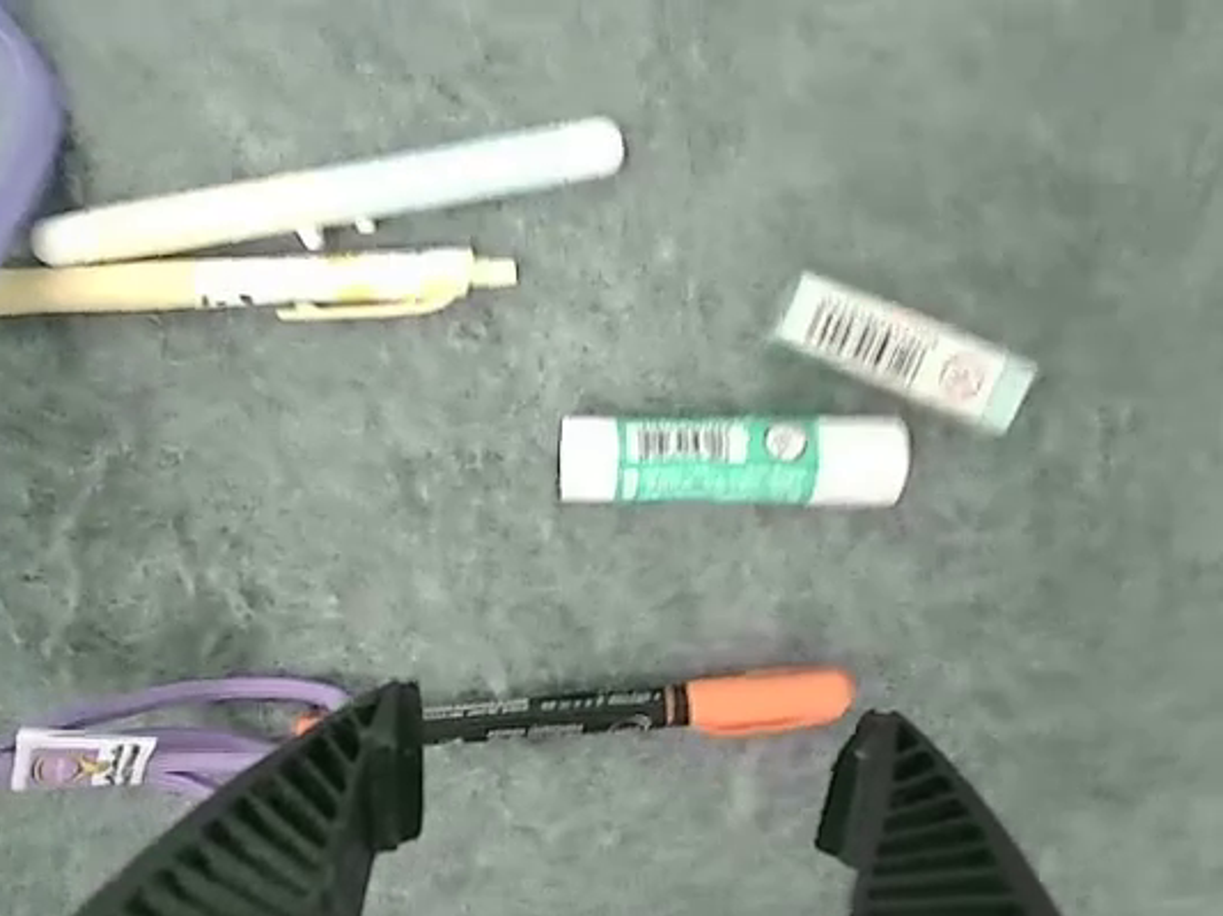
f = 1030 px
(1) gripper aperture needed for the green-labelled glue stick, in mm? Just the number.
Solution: 21
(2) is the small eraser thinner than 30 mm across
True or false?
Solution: true
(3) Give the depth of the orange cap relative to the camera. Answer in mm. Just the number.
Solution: 257
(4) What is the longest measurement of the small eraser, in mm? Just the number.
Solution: 60
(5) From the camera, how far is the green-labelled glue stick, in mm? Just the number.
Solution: 243
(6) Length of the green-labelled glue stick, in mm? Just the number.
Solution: 83
